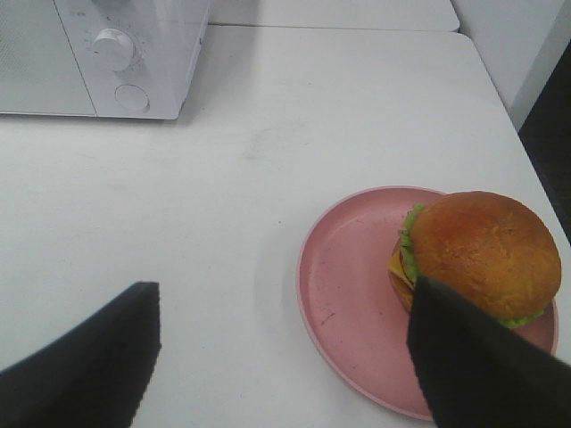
Input: Do I correct left or right to get aligned with the burger?
A. right B. left
Output: A
Input: Forward distance along the approach axis, fingertips to the burger?
A. 79.7cm B. 36.7cm C. 16.9cm
Output: C
